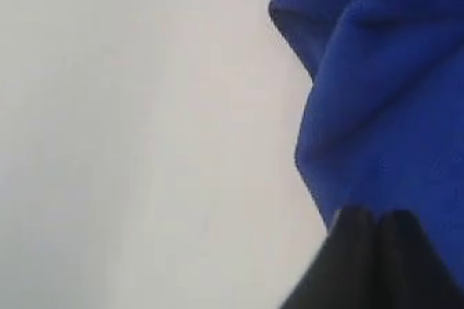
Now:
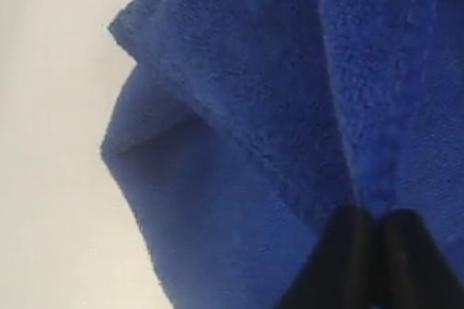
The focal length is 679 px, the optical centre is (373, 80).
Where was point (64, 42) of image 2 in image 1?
[256, 91]
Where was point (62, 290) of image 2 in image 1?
[261, 297]
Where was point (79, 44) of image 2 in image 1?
[267, 91]
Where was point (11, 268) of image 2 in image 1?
[220, 283]
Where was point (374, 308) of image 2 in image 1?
on the gripper
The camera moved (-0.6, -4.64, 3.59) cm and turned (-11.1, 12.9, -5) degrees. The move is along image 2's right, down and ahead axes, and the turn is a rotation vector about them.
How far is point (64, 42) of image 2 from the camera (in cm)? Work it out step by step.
In image 1: (256, 91)
Lens distortion: small
Without the rotation = (256, 91) rotated by (11.1, -12.9, 5) degrees = (91, -64)
Parallax in y = -64 - 42 = -106 px
Pixels from centre = -64 - 80 = -144 px
Depth = (focal length × move down - pixels from centre × move ahead) / parallax = (679 × (-4.64) - (-144) × 3.59) / (-106) = (-3150.56 - (-516.96)) / (-106) = -2633.6 / (-106) = 24.8 cm
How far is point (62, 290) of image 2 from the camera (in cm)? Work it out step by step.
In image 1: (261, 297)
Lens distortion: small
Without the rotation = (261, 297) rotated by (11.1, -12.9, 5) degrees = (89, 151)
Parallax in y = 151 - 290 = -139 px
Pixels from centre = 151 - 80 = 71 px
Depth = (focal length × move down - pixels from centre × move ahead) / parallax = (679 × (-4.64) - 71 × 3.59) / (-139) = (-3150.56 - 254.89) / (-139) = -3405.45 / (-139) = 24.5 cm
